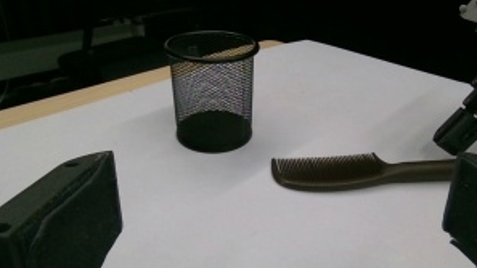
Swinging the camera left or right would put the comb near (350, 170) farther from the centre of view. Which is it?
left
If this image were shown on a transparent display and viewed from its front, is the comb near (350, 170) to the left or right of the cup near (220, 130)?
right
